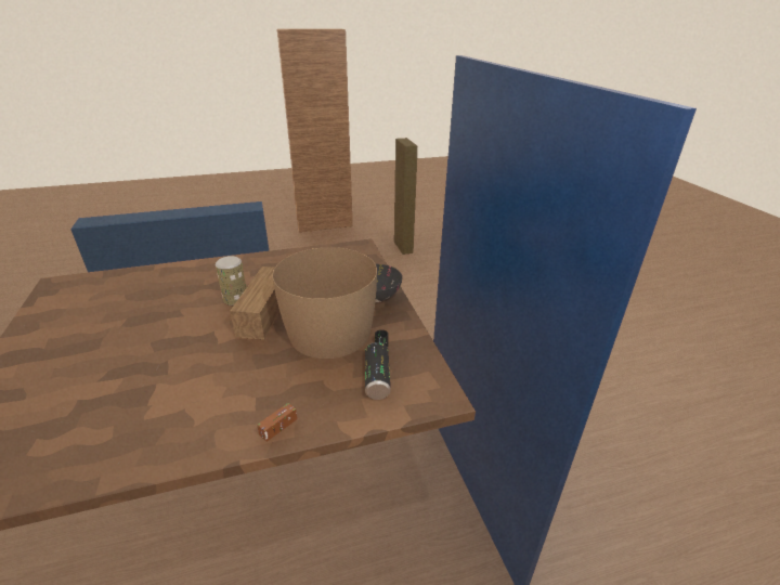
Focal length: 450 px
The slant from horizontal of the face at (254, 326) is 90 degrees.
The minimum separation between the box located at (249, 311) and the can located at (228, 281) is 1.3 inches.
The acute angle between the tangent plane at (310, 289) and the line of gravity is 7 degrees.
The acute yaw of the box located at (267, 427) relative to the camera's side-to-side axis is 49 degrees.
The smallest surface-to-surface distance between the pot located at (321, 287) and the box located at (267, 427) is 6.5 inches.
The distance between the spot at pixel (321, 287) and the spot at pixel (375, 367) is 13.0 inches.
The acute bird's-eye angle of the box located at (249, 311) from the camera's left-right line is 84 degrees.
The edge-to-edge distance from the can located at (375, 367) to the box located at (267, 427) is 5.6 inches.
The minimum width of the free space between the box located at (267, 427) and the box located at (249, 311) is 10.2 inches.
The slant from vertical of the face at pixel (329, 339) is 8 degrees.
